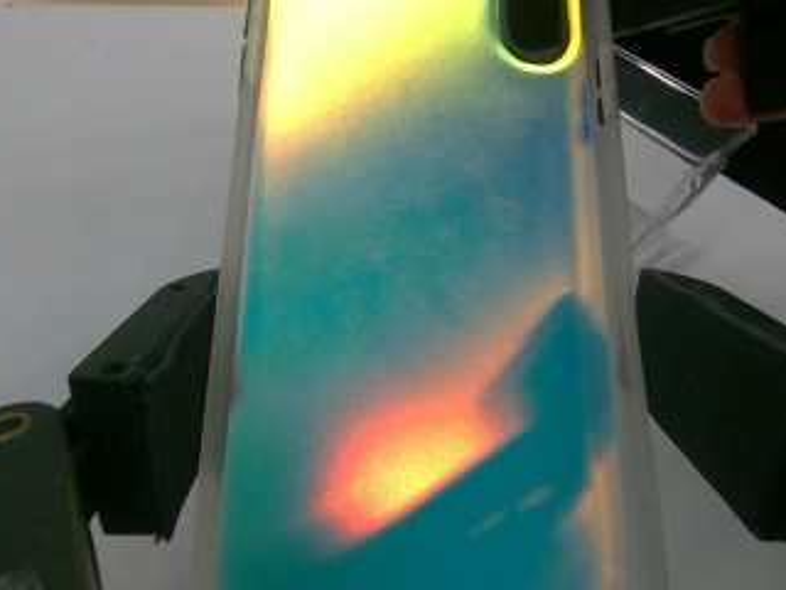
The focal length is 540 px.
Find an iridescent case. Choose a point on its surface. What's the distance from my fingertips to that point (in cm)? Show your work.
Where the fingertips would meet: at (421, 330), depth ≈ 11.4 cm
Iridescent case: at (423, 438), depth ≈ 7.7 cm
Ahead = object depth − fingertip depth = 7.7 − 11.4 = -3.7 cm
Right of the fingertips ≈ -0.3 cm
Down from the fingertips ≈ 1.3 cm
Total distance = √(ahead² + right² + down²) = √((-3.7)² + (-0.3)² + 1.3²) = 3.9 cm
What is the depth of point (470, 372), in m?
0.080
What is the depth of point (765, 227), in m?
0.371
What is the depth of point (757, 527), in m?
0.074
